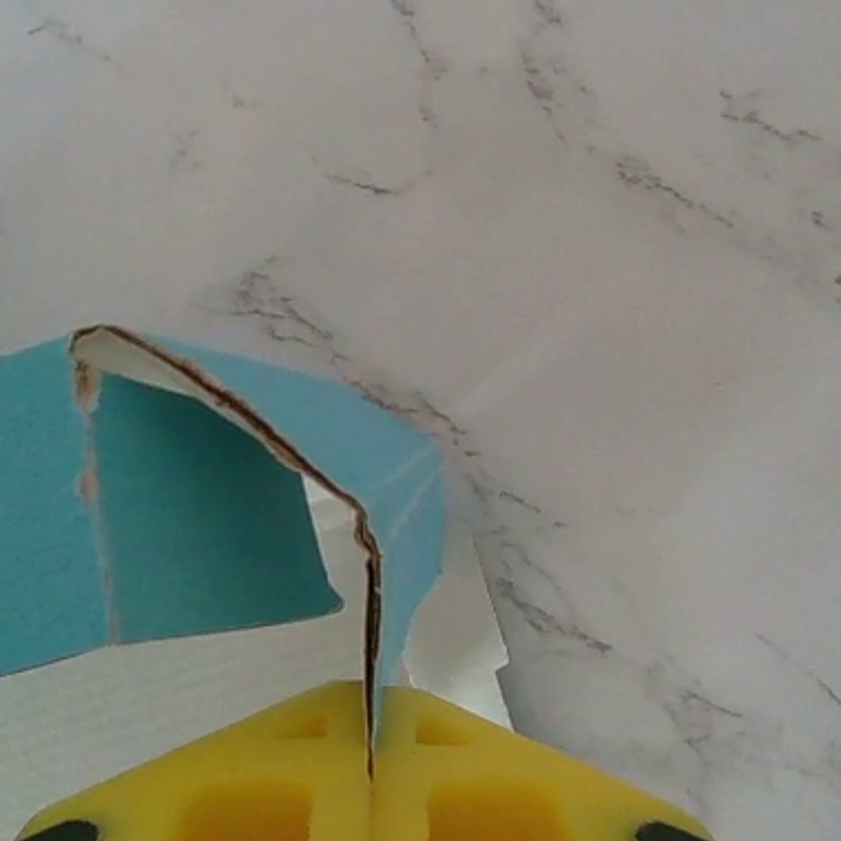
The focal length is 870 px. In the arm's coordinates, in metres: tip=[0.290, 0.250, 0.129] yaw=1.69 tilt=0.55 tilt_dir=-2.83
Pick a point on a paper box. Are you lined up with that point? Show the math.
Paper box: pixel (58, 503)
Spot straight below the gripper: (428, 602)
Offset right in the picture: about -0.022 m
Offset up in the picture: about 0.026 m
Picture right, in the arm's axes = (cos(yaw), sin(yaw)) = (cos(1.69), sin(1.69)) = (-0.119, 0.993)
Picture up, in the arm's axes = (-sin(yaw), cos(yaw)) = (-0.993, -0.119)
Move = offset right * picture right + offset up * picture up = -0.022 * (-0.119, 0.993) + 0.026 * (-0.993, -0.119) = (-0.023, -0.025) m
Goal = tip + move = (0.290, 0.250) + (-0.023, -0.025) = (0.267, 0.225) m
Distance to move = sqrt((-0.023)^2 + (-0.025)^2) = 0.034 m
Lined up (within 0.02 m)? 0.034 >= 0.02, so no
